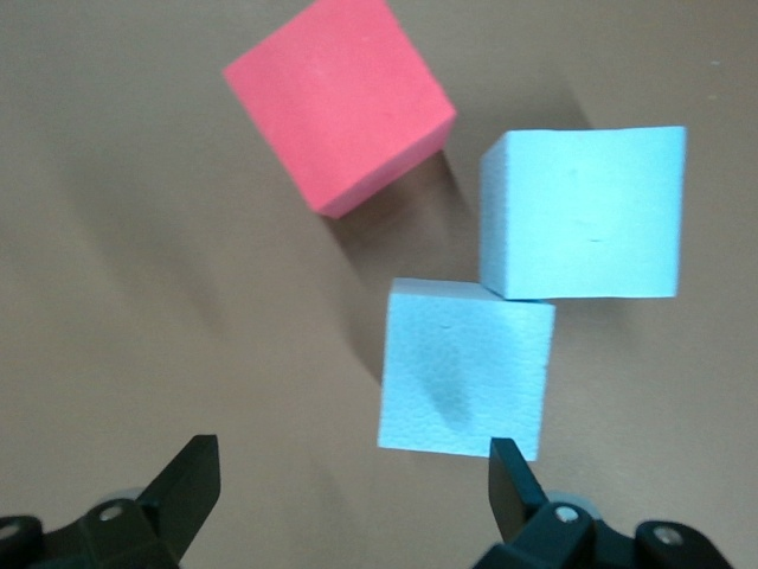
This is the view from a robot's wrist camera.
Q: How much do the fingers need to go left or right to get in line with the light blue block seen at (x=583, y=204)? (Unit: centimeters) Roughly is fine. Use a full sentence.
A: Measured sideways from the fingers, the position of the light blue block seen at (x=583, y=204) is 8 cm right.
